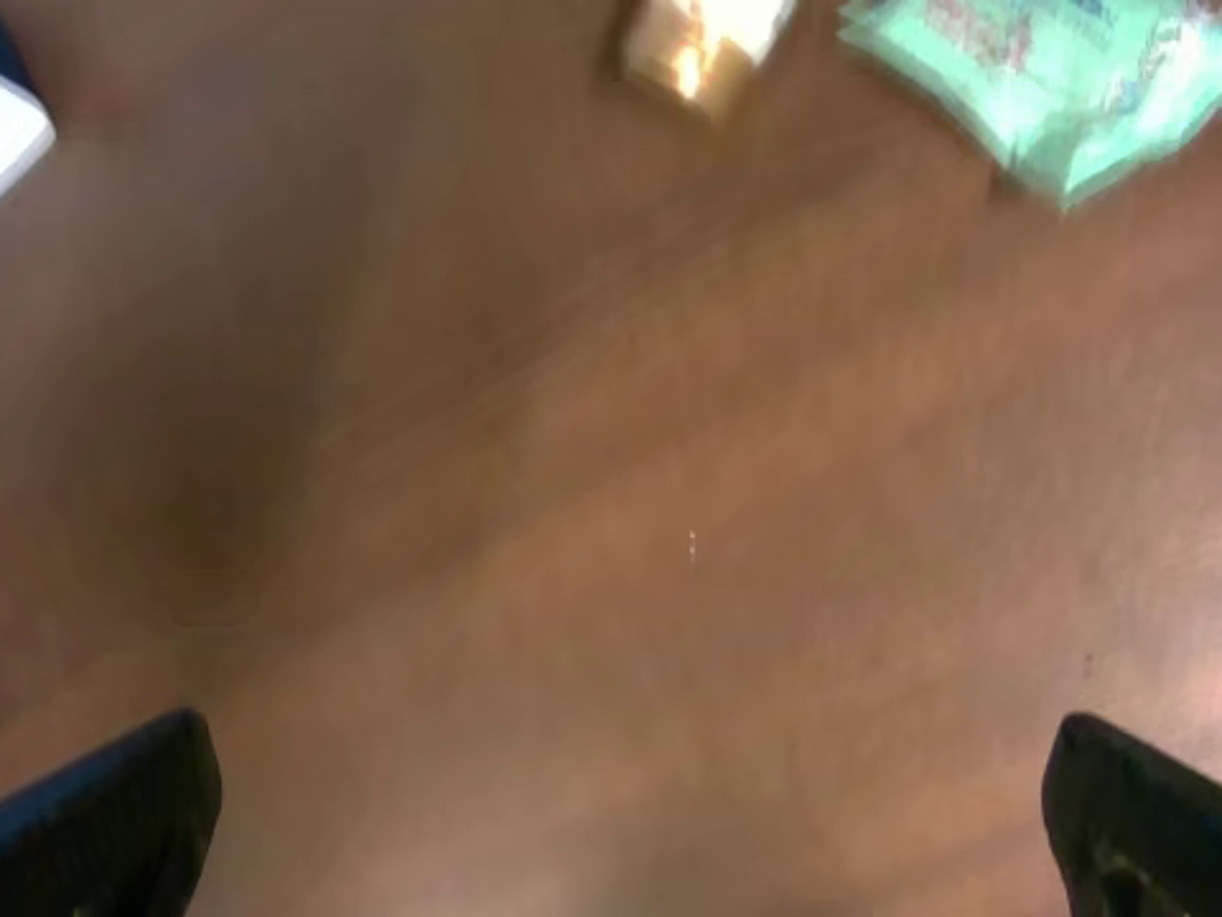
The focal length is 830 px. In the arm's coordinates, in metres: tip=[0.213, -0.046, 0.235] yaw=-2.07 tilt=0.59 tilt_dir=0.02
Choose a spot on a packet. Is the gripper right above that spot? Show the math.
Packet: pixel (1083, 85)
Spot straight below the gripper: (820, 591)
Gap right in the image ≈ 0.098 m
Gap up in the image ≈ 0.189 m
Image right, in the arm's axes = (cos(yaw), sin(yaw)) = (cos(-2.07), sin(-2.07)) = (-0.479, -0.878)
Image up, in the arm's axes = (-sin(yaw), cos(yaw)) = (0.878, -0.479)
Move = gap right × image right + gap up × image up = 0.098 × (-0.479, -0.878) + 0.189 × (0.878, -0.479) = (0.119, -0.177) m
Target = tip + move = (0.213, -0.046) + (0.119, -0.177) = (0.332, -0.223) m
Distance to move = √(0.119² + (-0.177)²) = 0.213 m
Lined up (within 0.02 m)? 0.213 ≥ 0.02, so no
